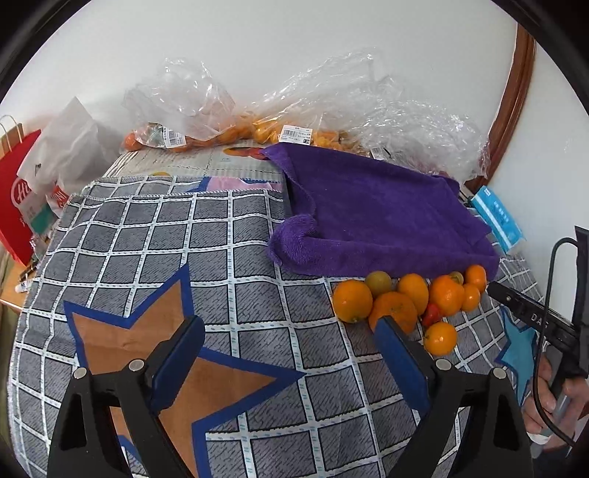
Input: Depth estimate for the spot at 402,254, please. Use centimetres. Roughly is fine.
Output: Approximately 19 cm.
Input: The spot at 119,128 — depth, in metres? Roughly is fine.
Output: Depth: 0.34 m.
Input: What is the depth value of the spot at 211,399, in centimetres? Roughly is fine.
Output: Maybe 11 cm.
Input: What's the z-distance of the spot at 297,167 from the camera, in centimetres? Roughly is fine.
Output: Approximately 30 cm.
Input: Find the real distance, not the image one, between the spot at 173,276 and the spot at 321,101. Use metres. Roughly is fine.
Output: Just about 0.38 m.
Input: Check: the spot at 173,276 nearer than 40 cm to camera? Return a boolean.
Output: True
